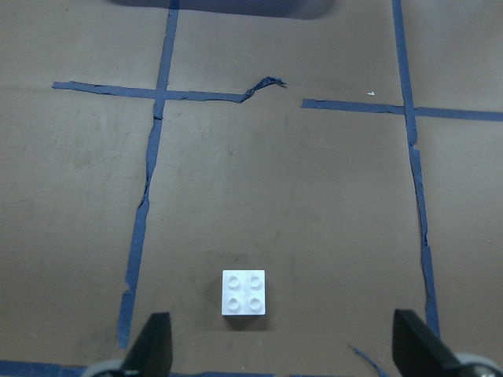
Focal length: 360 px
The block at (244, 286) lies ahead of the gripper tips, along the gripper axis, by 10.7 cm.
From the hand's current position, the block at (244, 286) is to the left.
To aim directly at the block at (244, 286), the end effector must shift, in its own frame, down.
